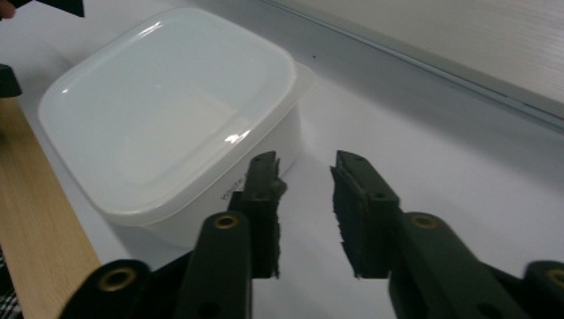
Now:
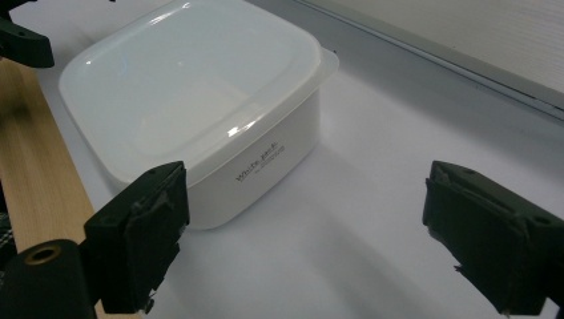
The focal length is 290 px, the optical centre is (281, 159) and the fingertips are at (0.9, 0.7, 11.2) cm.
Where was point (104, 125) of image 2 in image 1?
[87, 156]
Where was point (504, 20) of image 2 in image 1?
[476, 19]
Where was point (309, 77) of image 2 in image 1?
[285, 96]
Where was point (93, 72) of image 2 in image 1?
[71, 99]
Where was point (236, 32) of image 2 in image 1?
[213, 50]
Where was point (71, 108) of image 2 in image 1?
[52, 138]
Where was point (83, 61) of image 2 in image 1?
[60, 90]
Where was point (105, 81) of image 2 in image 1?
[84, 109]
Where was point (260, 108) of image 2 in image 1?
[248, 122]
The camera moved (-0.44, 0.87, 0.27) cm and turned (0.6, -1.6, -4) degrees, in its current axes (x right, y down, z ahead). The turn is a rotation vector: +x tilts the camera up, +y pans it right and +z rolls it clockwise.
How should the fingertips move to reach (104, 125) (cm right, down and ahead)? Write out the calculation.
Match in image 1: (87, 156)
Lens distortion: small
Without the rotation = (87, 156) rotated by (-0.6, 1.6, 4) degrees = (99, 146)
Shift in y = 146 - 125 = 21 px
Pixels from centre = 146 - 159 = -13 px
Depth = (focal length * move down - pixels from centre * move ahead) / shift = (290 * 0.87 - (-13) * 0.27) / 21 = (252.3 - (-3.51)) / 21 = 255.81 / 21 = 12.2 cm
Right of the camera = (x - centre x) * depth / focal length = (104 - 281) * 12.2 / 290 = -7.4 cm
Down from the camera = (y - centre y) * depth / focal length = (125 - 159) * 12.2 / 290 = -1.4 cm
Offset = (right, down, depth) - fingertips = (-7.4, -1.4, 12.2) - (0.9, 0.7, 11.2) = (-8.3, -2.1, 1.0) cm
Is that point where the fingertips would close? no
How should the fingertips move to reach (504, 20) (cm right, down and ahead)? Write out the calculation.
Match in image 1: (476, 19)
Lens distortion: small
Without the rotation = (476, 19) rotated by (-0.6, 1.6, 4) degrees = (496, 34)
Shift in y = 34 - 20 = 14 px
Pixels from centre = 34 - 159 = -125 px
Depth = (focal length * move down - pixels from centre * move ahead) / shift = (290 * 0.87 - (-125) * 0.27) / 14 = (252.3 - (-33.75)) / 14 = 286.05 / 14 = 20.4 cm
Right of the camera ~ 15.9 cm
Down from the camera ~ -9.9 cm
Offset = (right, down, depth) - fingertips = (15.9, -9.9, 20.4) - (0.9, 0.7, 11.2) = (15.0, -10.6, 9.2) cm
Is that point where the fingertips would close? no
